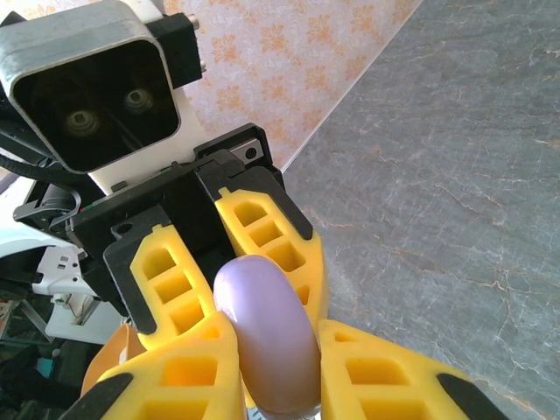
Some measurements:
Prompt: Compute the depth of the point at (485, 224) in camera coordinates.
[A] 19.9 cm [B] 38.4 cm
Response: [B]

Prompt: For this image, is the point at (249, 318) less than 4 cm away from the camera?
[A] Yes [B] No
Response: [B]

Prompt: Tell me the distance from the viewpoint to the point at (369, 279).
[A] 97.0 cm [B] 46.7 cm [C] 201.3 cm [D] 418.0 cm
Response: [B]

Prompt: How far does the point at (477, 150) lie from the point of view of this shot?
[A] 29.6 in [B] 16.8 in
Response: [B]

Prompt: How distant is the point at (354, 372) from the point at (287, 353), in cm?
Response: 1.6 cm

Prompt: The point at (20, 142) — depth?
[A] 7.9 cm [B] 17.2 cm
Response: [B]

